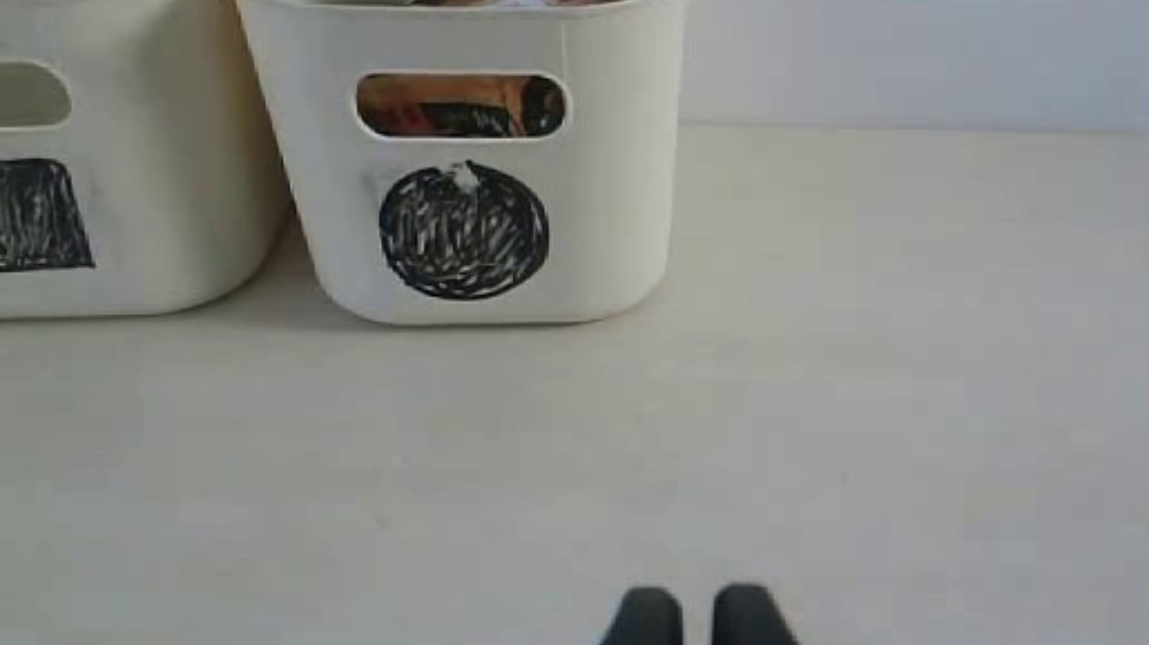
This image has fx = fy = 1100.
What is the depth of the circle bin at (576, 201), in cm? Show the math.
Physical size ~ 15.6 cm
Opposite edges: (268, 102), (677, 102)
Apparent size = 677 - 268 = 409 px
Depth = focal length * physical size / apparent size = 1100 * 15.6 / 409 = 42.0 cm
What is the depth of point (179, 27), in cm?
42.0
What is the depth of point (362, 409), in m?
0.437
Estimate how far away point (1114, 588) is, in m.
0.368
